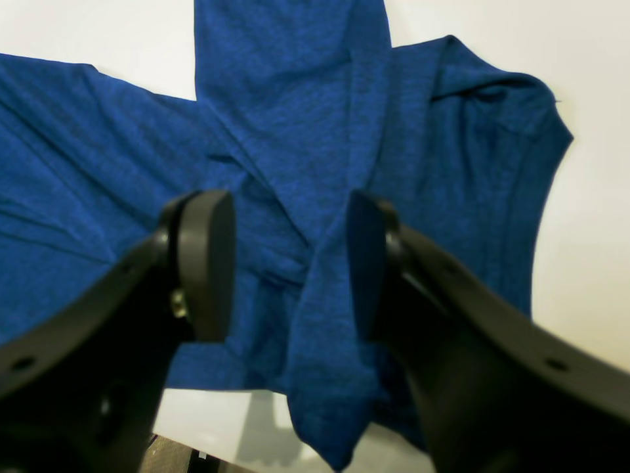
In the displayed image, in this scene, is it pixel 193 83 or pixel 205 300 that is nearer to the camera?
pixel 205 300

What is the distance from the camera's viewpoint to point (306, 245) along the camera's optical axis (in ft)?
0.664

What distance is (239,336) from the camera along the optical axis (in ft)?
0.656

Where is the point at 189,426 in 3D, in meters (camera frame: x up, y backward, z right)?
(-0.112, -0.210, -0.074)

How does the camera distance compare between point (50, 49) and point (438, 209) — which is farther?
point (50, 49)

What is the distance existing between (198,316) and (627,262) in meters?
0.205

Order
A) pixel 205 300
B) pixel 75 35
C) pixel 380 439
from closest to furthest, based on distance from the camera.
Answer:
pixel 205 300, pixel 380 439, pixel 75 35

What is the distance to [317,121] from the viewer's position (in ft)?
0.679

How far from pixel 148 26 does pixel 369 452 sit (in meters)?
0.309

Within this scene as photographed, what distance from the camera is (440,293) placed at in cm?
7.2

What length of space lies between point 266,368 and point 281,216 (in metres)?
0.084

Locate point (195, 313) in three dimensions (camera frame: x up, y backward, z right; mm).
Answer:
(-19, -88, -29)

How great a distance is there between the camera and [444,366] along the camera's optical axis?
71 mm

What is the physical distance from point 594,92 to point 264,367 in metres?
0.231

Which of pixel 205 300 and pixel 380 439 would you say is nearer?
pixel 205 300

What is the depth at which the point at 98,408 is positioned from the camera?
0.204ft

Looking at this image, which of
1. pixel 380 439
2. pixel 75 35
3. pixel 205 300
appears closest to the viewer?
pixel 205 300

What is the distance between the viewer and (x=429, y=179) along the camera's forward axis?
0.638ft

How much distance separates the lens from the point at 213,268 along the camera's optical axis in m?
0.087

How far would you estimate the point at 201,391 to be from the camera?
211mm

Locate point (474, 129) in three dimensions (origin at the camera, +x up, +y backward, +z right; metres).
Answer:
(0.058, -0.198, 0.087)

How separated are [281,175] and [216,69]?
86 millimetres

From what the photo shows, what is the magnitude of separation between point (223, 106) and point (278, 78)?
0.123 ft
